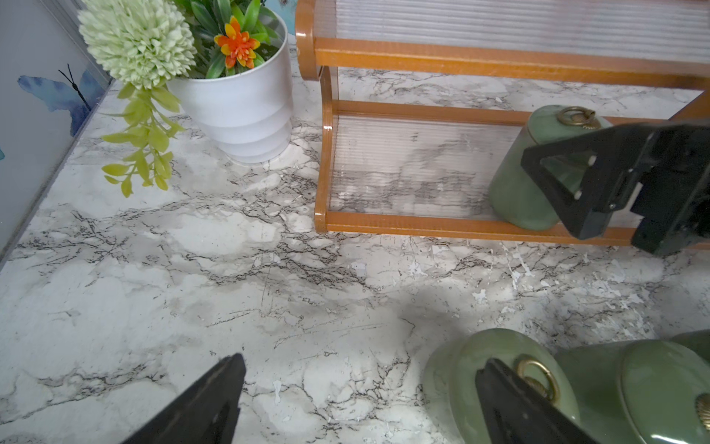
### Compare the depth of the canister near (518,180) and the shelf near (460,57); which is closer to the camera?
The shelf.

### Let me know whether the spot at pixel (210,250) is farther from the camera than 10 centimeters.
Yes.

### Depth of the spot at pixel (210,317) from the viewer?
Around 23 centimeters.

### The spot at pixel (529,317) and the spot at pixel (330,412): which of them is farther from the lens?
The spot at pixel (529,317).

